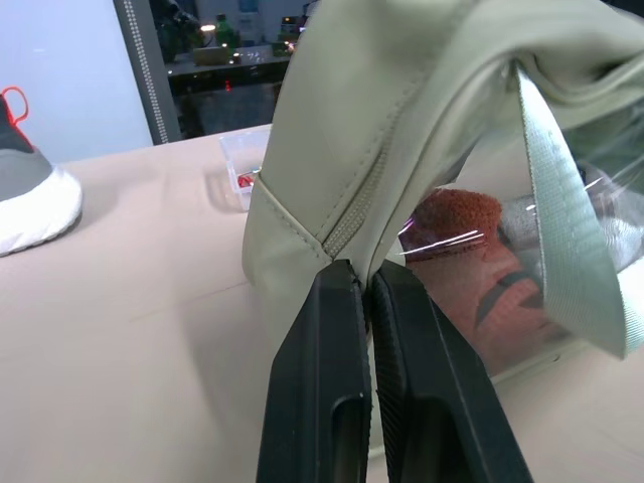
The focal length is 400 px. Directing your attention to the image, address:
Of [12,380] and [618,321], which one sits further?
[12,380]

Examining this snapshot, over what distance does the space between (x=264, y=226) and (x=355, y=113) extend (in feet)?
0.203

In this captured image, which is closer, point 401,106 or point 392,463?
point 392,463

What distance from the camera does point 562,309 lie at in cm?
9.1

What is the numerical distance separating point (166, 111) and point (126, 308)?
2.032ft

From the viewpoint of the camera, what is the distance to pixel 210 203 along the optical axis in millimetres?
388

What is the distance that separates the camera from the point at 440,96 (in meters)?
0.084

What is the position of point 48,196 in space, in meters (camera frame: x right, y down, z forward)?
(-0.234, -0.040, 0.334)

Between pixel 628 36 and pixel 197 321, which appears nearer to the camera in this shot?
pixel 628 36

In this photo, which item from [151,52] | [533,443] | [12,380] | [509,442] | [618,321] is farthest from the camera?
[151,52]

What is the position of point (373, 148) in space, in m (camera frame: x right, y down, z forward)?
(0.013, -0.024, 0.100)

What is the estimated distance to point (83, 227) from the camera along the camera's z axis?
363 millimetres

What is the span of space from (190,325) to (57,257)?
165 mm

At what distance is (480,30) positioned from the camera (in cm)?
8.3

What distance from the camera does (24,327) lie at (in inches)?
9.74

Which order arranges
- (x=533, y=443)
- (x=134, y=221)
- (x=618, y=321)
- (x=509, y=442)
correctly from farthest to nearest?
(x=134, y=221)
(x=533, y=443)
(x=618, y=321)
(x=509, y=442)

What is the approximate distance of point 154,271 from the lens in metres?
0.291

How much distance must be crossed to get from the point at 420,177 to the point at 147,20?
803 mm

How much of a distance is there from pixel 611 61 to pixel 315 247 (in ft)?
0.298

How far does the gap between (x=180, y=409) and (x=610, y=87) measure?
0.203m

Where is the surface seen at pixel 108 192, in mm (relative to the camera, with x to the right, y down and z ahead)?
(-235, -55, 430)

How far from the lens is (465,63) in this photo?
0.082m

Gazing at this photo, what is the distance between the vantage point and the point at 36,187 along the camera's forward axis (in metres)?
0.329
